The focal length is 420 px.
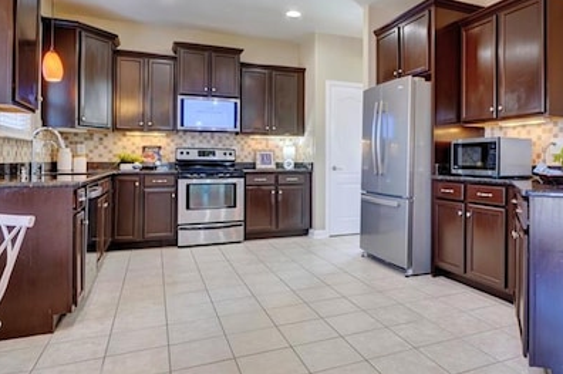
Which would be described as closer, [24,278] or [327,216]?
[24,278]

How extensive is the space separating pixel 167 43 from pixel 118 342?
4.23 meters

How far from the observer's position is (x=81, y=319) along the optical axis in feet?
10.1

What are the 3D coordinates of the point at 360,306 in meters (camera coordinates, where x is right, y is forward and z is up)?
(0.59, 3.06, -0.86)

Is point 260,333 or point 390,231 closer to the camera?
point 260,333

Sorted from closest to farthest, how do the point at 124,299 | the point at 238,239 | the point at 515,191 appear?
the point at 515,191, the point at 124,299, the point at 238,239

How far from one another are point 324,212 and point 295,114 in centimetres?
147

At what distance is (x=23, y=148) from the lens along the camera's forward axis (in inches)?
166

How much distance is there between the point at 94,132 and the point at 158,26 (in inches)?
63.0

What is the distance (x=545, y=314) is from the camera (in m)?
1.81

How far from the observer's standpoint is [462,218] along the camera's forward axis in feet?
11.0

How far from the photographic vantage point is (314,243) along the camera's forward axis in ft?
17.4

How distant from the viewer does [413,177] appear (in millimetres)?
3726

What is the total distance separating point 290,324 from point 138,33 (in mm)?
4529

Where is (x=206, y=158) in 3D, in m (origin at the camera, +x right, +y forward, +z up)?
(-0.93, 5.68, 0.39)

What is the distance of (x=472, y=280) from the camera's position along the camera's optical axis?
10.9 feet

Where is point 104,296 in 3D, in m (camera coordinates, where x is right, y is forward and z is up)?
(-1.31, 3.55, -0.82)

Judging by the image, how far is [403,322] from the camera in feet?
8.96

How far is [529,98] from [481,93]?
21.1 inches

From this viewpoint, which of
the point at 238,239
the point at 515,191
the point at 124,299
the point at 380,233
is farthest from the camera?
the point at 238,239

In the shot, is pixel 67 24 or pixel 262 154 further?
pixel 262 154

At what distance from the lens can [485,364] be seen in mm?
2116

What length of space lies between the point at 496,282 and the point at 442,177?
103cm
